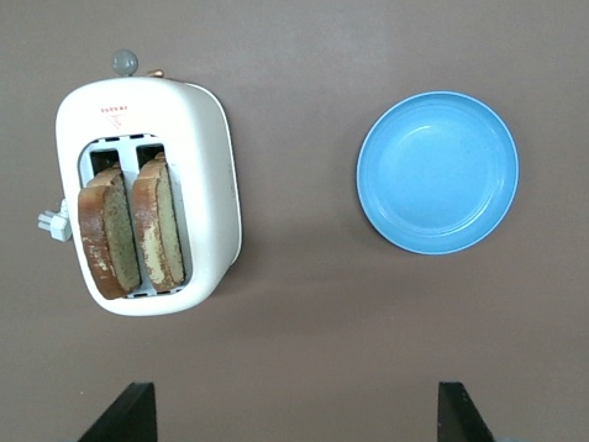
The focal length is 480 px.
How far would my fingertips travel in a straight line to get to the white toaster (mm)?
326 millimetres
